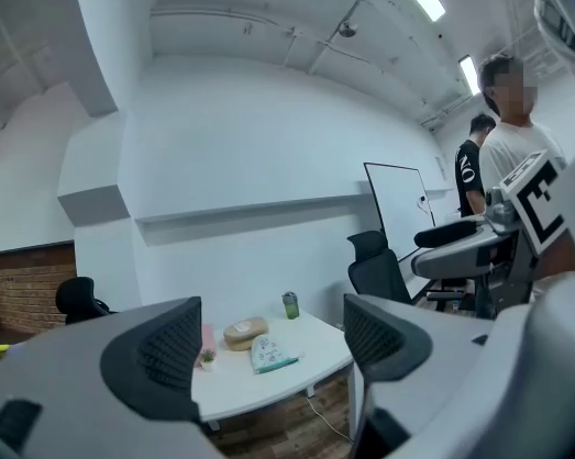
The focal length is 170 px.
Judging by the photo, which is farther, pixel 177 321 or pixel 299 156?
pixel 299 156

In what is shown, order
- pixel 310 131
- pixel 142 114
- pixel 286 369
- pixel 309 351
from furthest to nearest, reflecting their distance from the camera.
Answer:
pixel 310 131 > pixel 142 114 > pixel 309 351 > pixel 286 369

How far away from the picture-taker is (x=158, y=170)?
788 millimetres

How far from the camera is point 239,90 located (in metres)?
1.109

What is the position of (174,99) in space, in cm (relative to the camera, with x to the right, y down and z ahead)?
(-84.1, -97.2, 86.4)

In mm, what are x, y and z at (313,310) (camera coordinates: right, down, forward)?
(211, 636, 1243)

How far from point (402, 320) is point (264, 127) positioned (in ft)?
4.539

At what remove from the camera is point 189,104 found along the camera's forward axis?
912mm

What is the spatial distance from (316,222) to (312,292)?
569 millimetres

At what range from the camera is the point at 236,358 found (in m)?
0.596

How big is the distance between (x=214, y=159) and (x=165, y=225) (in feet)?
1.764

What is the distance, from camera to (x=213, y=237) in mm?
1032

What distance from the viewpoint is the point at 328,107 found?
153.4cm

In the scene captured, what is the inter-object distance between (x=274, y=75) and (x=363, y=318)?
2073 millimetres

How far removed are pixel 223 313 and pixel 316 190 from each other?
3.562 feet

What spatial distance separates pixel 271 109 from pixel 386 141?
167.2cm

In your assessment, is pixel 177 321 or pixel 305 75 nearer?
pixel 177 321

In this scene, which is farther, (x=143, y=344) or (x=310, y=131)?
(x=310, y=131)

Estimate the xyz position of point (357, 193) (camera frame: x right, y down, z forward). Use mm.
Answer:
(643, -318, 1434)

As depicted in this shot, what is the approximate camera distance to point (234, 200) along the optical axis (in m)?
0.961

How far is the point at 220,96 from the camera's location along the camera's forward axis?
102.9cm

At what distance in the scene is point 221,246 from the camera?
3.429ft

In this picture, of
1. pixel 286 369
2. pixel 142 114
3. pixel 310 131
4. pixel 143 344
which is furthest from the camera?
pixel 310 131
